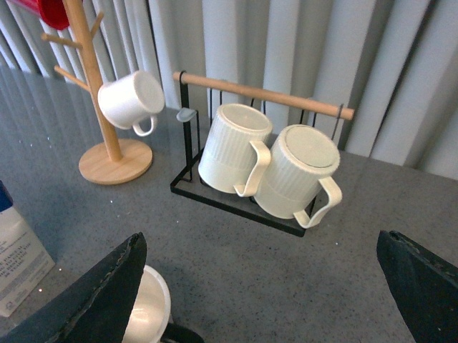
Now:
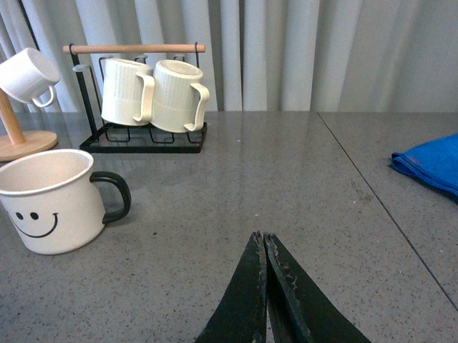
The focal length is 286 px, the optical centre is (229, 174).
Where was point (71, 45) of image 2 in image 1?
[182, 72]
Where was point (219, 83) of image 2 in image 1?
hidden
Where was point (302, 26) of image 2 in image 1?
out of view
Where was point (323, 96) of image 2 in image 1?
out of view
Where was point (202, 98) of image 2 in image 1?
[331, 203]
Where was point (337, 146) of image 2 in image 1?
out of view
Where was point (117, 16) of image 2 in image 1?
[245, 16]
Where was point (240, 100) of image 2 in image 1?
[371, 143]
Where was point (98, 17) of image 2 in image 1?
[222, 16]
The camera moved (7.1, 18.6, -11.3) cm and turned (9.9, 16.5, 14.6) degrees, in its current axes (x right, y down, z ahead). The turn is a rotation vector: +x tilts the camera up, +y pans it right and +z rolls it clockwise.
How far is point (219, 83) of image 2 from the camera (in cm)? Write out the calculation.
Same point in image 1: hidden, so can't triangulate
Estimated depth: about 72.7 cm
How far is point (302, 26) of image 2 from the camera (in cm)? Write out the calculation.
Same point in image 1: out of view, so can't triangulate
Estimated depth: about 63.1 cm
